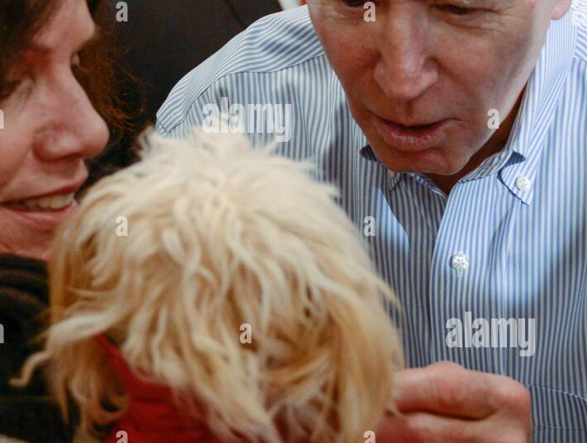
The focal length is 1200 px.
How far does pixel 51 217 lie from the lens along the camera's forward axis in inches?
63.0

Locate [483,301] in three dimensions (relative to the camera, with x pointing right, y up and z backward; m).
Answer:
(0.28, -0.12, -1.77)

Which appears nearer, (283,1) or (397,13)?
(397,13)

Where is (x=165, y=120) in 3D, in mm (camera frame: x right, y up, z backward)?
(-215, 170, -2003)

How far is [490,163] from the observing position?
1.78 m

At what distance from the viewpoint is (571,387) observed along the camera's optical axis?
1787 mm

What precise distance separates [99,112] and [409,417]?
0.67 m

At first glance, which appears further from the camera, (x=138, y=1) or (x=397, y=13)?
(x=138, y=1)

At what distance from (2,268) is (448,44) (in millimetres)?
648

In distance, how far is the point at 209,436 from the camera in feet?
4.25

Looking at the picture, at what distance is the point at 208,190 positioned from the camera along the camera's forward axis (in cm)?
124

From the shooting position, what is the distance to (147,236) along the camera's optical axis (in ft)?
4.02

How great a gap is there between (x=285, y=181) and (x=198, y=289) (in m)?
0.15

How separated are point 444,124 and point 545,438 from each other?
1.64 ft

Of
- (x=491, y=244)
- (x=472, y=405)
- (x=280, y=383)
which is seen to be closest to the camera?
(x=280, y=383)

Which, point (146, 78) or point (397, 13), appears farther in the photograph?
point (146, 78)

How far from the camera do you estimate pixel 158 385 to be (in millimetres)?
1259

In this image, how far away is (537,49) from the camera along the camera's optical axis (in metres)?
1.71

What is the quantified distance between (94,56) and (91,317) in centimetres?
66

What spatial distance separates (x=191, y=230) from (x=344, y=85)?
1.81 ft

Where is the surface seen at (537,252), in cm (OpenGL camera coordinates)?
(36, -4, -178)

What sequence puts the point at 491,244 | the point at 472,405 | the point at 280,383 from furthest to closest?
the point at 491,244, the point at 472,405, the point at 280,383

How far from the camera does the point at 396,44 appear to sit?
156 cm
